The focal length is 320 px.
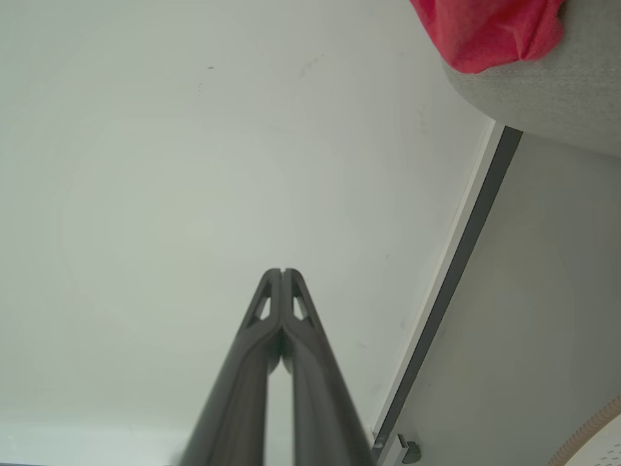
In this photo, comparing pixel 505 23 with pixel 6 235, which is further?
pixel 6 235

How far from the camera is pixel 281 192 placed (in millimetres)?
639

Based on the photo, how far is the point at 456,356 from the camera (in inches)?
30.16

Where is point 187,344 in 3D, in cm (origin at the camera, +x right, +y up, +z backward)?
(-32.1, -29.0, -78.0)

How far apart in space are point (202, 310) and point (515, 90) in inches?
27.78

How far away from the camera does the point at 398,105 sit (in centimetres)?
59.8

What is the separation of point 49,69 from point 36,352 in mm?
685

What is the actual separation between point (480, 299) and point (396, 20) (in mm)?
574

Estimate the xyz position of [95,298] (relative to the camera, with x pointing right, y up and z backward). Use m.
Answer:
(-0.503, -0.152, -0.688)

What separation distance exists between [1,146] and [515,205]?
3.206 feet

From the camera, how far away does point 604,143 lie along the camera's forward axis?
0.240 metres

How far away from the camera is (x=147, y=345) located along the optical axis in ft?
2.512

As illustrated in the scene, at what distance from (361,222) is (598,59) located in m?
0.514

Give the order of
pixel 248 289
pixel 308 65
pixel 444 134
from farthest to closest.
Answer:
pixel 248 289, pixel 444 134, pixel 308 65

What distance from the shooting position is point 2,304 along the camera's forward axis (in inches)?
25.99

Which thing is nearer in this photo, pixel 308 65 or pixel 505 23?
pixel 505 23

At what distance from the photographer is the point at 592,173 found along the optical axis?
0.514m

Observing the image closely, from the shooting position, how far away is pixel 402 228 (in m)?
0.711

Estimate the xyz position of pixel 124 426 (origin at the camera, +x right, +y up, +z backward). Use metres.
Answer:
(-0.584, -0.608, -0.894)

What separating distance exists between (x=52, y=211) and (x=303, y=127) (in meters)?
0.523

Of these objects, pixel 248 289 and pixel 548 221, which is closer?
pixel 548 221

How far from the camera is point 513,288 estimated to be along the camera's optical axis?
63.5cm

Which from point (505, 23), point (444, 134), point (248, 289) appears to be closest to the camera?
point (505, 23)
